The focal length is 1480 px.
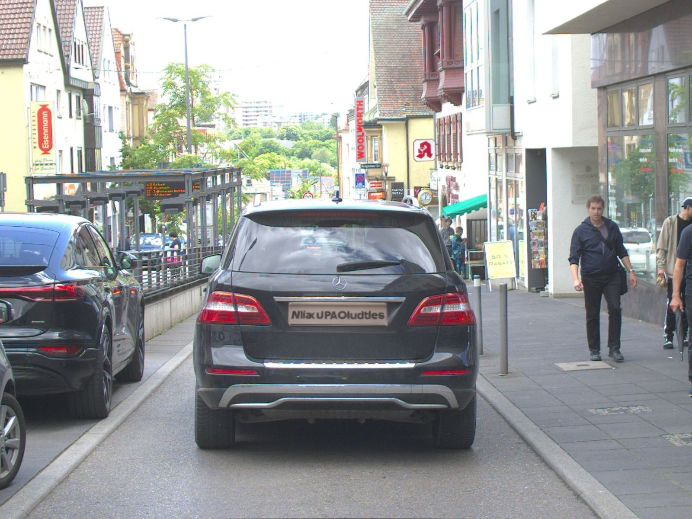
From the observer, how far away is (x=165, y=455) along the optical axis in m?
9.97

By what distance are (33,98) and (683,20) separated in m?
45.9

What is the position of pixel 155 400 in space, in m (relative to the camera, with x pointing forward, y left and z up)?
(12.99, 1.68, -1.23)

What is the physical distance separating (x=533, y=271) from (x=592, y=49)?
843 centimetres

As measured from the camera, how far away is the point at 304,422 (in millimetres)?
9696

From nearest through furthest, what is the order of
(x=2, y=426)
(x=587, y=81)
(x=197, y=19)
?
(x=2, y=426) < (x=587, y=81) < (x=197, y=19)

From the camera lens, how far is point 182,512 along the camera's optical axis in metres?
7.95

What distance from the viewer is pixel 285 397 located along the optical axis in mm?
9189

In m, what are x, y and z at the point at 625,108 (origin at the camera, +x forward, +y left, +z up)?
(22.80, -4.29, 2.31)

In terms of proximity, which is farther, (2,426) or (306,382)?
(306,382)

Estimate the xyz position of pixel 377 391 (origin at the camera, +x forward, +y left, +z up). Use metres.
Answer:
(9.20, -0.19, -0.82)

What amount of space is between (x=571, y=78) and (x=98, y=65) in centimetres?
5193

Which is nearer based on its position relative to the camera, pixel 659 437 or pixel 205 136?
pixel 659 437

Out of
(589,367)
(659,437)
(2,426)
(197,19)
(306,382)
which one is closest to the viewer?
(2,426)

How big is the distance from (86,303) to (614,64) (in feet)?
45.1

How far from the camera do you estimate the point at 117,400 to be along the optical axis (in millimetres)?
11795

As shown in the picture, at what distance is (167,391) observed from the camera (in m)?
13.8

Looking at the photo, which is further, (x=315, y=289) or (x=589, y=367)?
(x=589, y=367)

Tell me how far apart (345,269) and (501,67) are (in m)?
24.6

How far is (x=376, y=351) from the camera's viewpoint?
9.28 m

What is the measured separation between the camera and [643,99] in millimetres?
23073

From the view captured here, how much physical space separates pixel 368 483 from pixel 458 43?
1449 inches

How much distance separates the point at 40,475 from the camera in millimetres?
8995
